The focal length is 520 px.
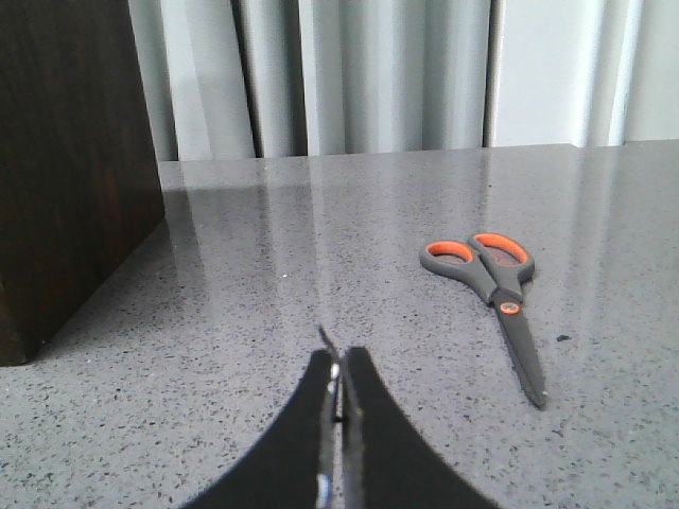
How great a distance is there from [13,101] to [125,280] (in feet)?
0.49

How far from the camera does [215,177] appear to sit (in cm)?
65.9

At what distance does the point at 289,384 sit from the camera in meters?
0.27

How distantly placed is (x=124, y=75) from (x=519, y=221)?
0.36 meters

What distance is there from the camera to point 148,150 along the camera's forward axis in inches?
18.91

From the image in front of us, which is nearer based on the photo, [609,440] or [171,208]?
[609,440]

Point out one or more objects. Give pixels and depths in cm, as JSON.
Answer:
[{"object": "scissors", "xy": [508, 308], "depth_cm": 31.1}, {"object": "speckled grey countertop", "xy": [266, 276], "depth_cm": 38.8}]

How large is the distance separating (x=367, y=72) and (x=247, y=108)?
0.581 feet

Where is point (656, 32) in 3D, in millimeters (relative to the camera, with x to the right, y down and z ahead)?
(402, -272, 673)

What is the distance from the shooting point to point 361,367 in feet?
0.34

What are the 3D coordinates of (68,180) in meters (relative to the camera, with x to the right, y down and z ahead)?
(-0.180, -0.041, 0.343)

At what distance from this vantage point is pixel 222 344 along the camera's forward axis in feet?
1.00

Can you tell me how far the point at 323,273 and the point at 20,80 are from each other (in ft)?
0.73

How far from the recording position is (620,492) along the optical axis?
0.653 ft

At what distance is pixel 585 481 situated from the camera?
20.4cm

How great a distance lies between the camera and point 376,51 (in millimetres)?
703

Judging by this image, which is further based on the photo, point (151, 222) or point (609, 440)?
point (151, 222)

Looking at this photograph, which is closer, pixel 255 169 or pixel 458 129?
pixel 255 169
